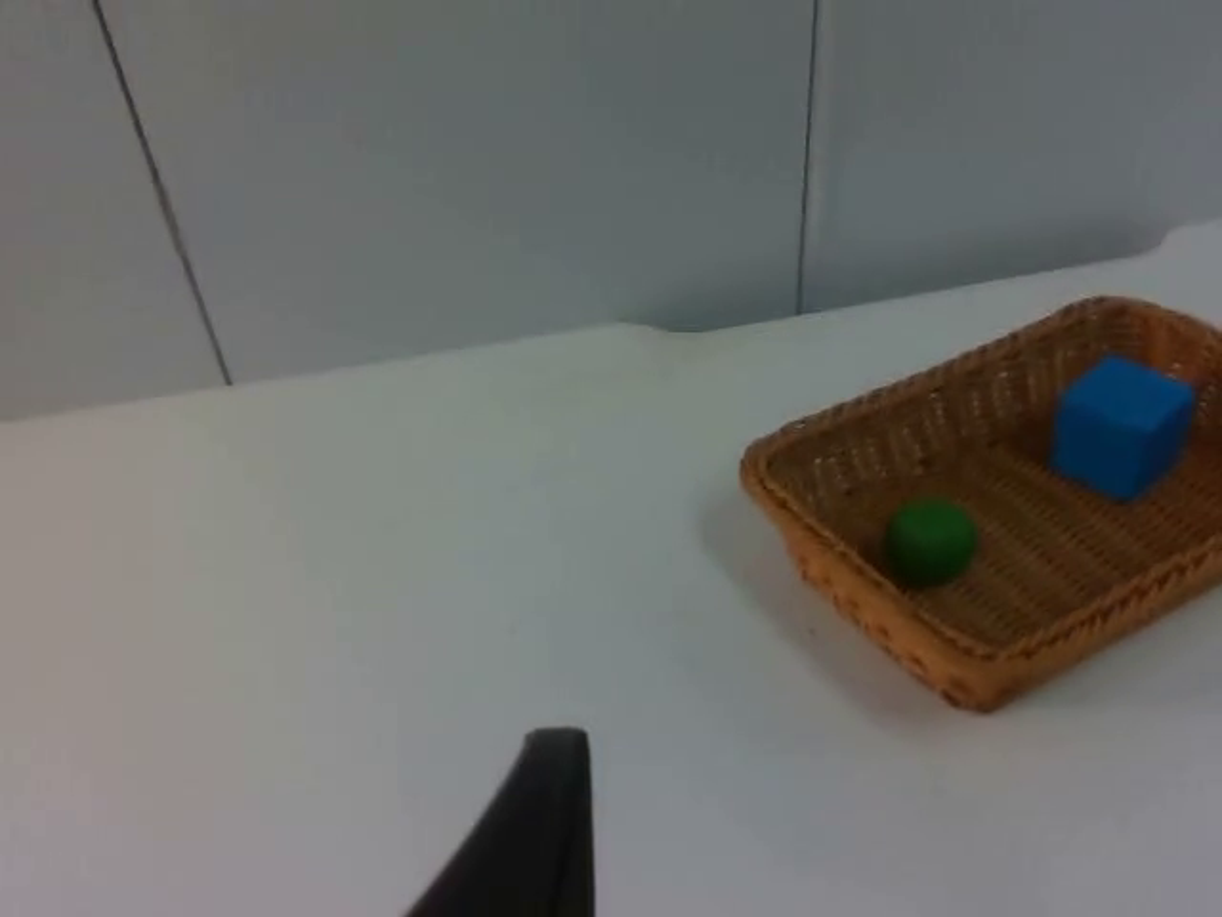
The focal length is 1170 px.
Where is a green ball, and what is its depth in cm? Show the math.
Pixel: (928, 537)
Edges: (884, 544), (976, 544)
Size in pixels = 976 - 884 = 92 px
Physical size ≈ 4.3 cm
Distance = focal length · physical size / size in pixels = 1170 · 4.3 / 92 = 54.7 cm
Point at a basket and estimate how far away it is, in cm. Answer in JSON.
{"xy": [860, 591], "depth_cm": 53.2}
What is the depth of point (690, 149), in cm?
74.7
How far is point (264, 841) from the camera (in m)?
0.513
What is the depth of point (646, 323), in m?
0.826
